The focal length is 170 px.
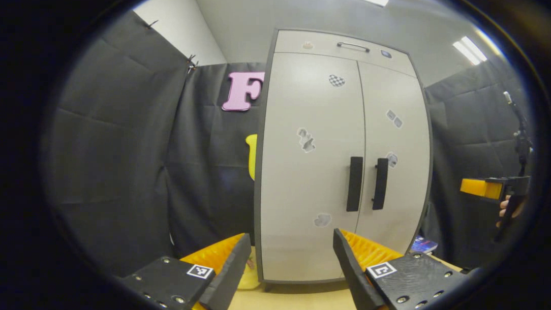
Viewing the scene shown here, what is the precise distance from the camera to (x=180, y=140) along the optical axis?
2.844ft

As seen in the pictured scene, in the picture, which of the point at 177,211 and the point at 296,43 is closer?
the point at 296,43

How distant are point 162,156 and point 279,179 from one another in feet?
2.631

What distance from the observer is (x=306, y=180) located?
0.382 meters

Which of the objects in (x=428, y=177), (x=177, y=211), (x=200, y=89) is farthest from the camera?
(x=200, y=89)

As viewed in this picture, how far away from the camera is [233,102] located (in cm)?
96.8

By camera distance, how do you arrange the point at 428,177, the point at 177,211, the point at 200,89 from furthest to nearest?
the point at 200,89 → the point at 177,211 → the point at 428,177

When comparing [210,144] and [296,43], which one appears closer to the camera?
[296,43]

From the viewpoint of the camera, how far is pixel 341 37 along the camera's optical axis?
38.3 cm

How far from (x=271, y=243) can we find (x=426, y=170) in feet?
1.794

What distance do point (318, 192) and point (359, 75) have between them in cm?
39.4

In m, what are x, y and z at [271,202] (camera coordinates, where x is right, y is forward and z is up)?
(-0.012, 0.387, -0.132)

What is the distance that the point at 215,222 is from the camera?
844mm

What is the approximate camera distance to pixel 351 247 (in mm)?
101

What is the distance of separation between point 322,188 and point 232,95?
35.22 inches

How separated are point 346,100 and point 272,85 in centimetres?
20.2

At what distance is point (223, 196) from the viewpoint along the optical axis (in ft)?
2.811

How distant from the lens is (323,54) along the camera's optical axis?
387 millimetres

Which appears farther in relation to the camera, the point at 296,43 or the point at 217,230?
the point at 217,230

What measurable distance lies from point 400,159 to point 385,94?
225 millimetres

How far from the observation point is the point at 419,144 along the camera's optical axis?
36.1cm

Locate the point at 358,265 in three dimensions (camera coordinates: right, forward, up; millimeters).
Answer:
(52, 73, -84)

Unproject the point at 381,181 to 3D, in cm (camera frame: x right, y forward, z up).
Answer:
(24.3, 31.1, -7.0)
